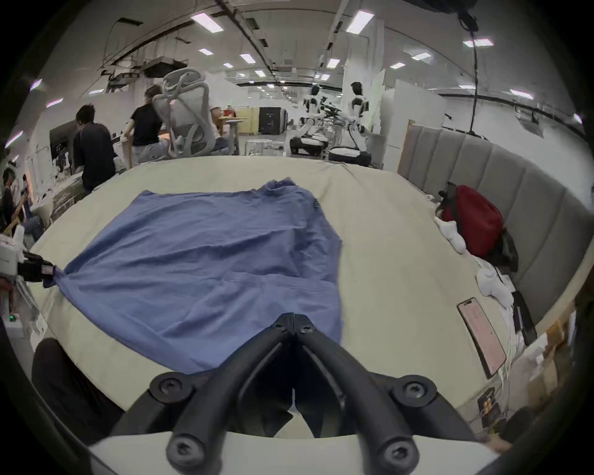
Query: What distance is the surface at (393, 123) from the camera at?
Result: approx. 217.7 cm
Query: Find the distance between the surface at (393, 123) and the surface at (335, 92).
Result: approx. 479.9 cm
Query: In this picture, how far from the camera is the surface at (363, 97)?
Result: approx. 203.4 cm
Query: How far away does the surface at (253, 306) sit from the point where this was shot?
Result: approx. 21.3 cm
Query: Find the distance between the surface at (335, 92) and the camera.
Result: approx. 518.6 cm
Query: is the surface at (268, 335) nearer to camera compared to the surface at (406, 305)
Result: yes
